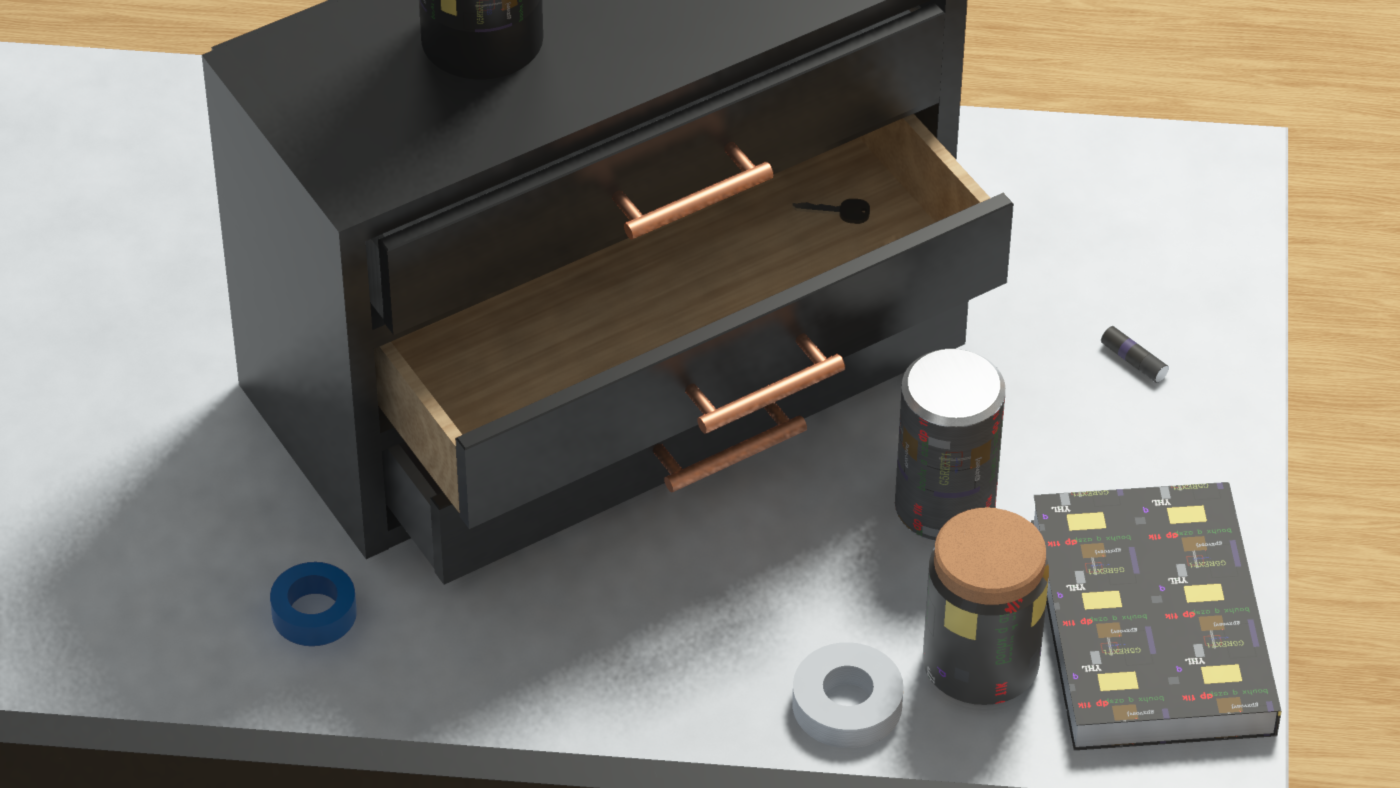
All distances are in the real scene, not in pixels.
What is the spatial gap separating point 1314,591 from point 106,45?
134.9cm

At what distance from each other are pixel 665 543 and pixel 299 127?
38.4 cm

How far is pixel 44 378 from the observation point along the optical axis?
287.9 centimetres

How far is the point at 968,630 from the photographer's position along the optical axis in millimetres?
2639

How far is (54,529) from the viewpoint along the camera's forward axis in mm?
2790

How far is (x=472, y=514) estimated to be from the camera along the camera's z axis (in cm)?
263.4

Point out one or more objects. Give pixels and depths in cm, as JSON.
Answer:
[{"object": "key", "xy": [845, 210], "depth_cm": 282.1}, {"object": "battery", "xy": [1134, 354], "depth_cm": 288.0}]

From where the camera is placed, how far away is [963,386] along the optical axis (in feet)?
8.90

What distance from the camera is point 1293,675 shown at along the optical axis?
3791 mm

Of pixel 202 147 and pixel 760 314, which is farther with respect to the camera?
pixel 202 147

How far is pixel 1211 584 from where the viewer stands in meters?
2.73

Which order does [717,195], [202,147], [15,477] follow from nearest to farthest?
[717,195] → [15,477] → [202,147]

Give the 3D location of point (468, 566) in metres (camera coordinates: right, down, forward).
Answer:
(-0.148, 0.110, 2.737)

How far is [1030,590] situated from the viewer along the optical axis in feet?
8.62

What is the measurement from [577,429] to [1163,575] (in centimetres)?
39.5

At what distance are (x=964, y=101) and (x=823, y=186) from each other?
145.3cm

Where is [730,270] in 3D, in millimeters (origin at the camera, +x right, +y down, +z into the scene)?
(20, -80, 2788)

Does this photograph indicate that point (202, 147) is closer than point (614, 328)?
No
